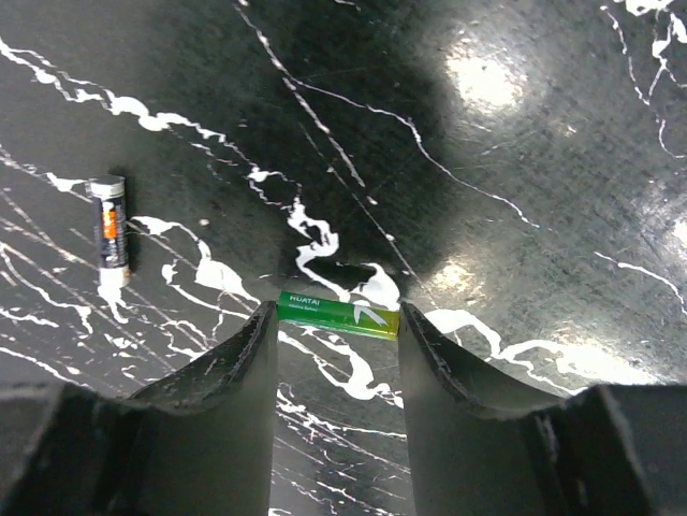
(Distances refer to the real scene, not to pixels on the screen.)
How far is the spot at x=362, y=130 located from the spot at x=535, y=153? Answer: They're about 5.3cm apart.
Could you figure out which of the spot at x=342, y=484 and the spot at x=342, y=51 is farther away? Answer: I think the spot at x=342, y=484.
What's the distance from my viewpoint to the spot at x=535, y=153? Answer: 12.8cm from the camera.
